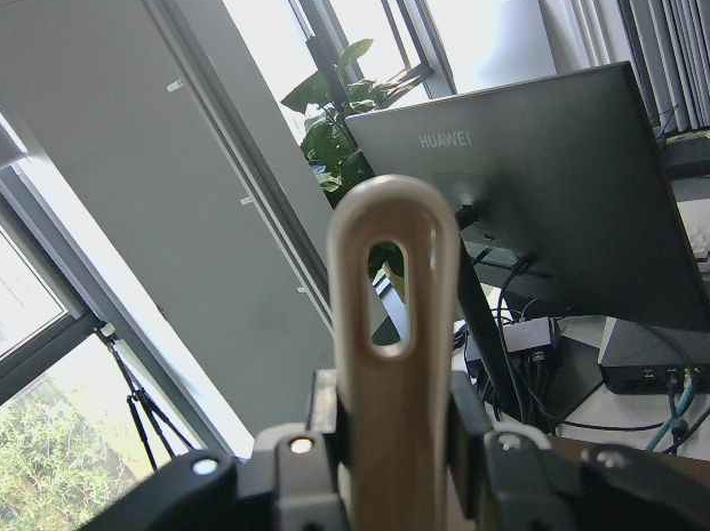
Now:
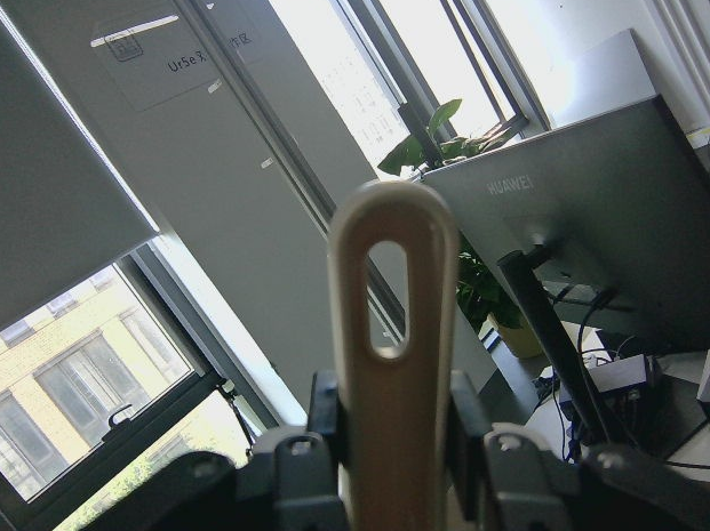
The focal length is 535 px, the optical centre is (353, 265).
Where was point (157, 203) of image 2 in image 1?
[24, 120]
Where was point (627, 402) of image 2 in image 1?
[531, 363]
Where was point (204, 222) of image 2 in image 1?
[82, 146]
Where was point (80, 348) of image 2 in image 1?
out of view
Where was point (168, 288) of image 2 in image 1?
[37, 219]
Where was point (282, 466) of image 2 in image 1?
on the gripper
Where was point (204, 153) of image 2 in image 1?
[84, 65]
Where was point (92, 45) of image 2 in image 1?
out of view
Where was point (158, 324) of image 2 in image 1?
[24, 259]
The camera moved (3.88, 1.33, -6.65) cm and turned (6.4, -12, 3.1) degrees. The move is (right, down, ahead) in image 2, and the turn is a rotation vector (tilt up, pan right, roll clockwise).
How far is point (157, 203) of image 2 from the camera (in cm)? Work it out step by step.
Same point in image 1: (24, 120)
Lens distortion: small
With the camera's turn undone = (24, 120) rotated by (-6.4, 12, -3.1) degrees = (163, 206)
Parallax in x = 163 - 157 = 6 px, too small to triangulate
Depth ≈ 170.9 cm
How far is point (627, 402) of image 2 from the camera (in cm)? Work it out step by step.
Same point in image 1: (531, 363)
Lens distortion: small
With the camera's turn undone = (531, 363) rotated by (-6.4, 12, -3.1) degrees = (682, 426)
Parallax in x = 682 - 627 = 55 px
Pixels from centre = 682 - 353 = 329 px
Depth = (focal length * move right - pixels from centre * move ahead) / parallax = (535 * 3.88 - 329 * (-6.65)) / 55 = (2075.8 - (-2187.85)) / 55 = 4263.65 / 55 = 77.5 cm
